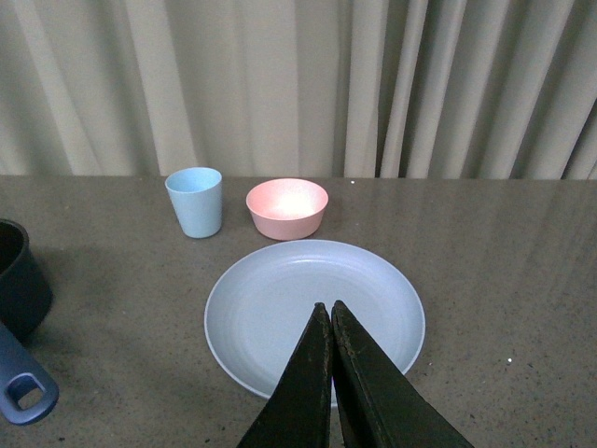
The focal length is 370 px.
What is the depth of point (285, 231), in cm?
52.5
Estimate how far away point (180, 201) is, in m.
0.505
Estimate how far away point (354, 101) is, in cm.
63.2
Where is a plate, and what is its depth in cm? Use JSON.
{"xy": [262, 301], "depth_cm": 42.7}
